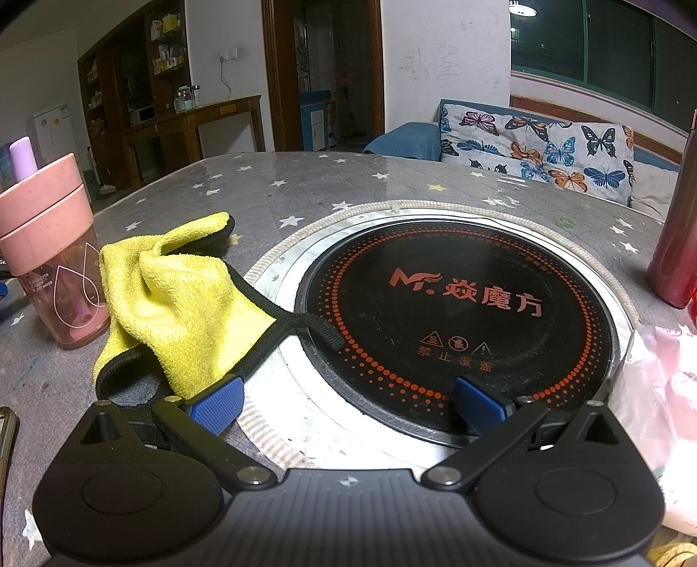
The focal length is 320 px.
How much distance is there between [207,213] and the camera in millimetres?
359

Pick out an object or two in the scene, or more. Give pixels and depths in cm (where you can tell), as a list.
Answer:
- pink lidded cup [53, 257]
- dark red bottle [675, 227]
- black induction hob [458, 318]: 20.2 cm
- crumpled yellow cloth [174, 297]: 15.2 cm
- pink-and-white plastic bag [657, 401]

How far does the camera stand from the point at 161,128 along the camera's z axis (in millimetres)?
1563

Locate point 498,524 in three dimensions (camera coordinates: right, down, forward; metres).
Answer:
(0.025, 0.037, 0.041)

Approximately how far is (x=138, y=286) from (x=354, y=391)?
0.15 meters

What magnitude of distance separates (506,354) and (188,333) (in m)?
0.17

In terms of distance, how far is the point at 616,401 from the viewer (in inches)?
4.57

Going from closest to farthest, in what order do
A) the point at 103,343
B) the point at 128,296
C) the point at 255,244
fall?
the point at 128,296 → the point at 103,343 → the point at 255,244

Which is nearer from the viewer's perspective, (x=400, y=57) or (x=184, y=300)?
(x=184, y=300)

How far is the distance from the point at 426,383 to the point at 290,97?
2577 mm

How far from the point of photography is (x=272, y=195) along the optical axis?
1.277 feet

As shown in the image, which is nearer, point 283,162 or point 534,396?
point 534,396

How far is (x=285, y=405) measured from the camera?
0.16 m

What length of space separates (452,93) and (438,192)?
69.06 inches

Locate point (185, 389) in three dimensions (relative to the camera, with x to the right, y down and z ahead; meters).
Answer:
(-0.077, 0.041, 0.135)

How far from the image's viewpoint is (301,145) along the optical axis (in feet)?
8.07

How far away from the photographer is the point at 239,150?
2.38 metres

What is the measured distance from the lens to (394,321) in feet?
0.67
